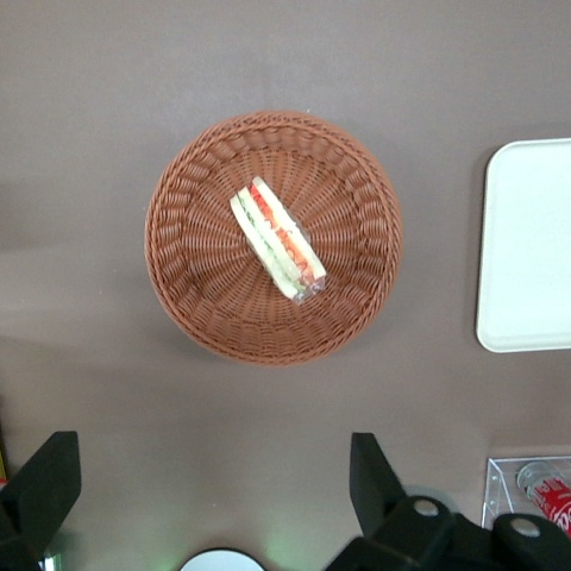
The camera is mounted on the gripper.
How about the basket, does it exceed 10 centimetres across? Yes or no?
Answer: Yes
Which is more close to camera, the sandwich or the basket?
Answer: The sandwich
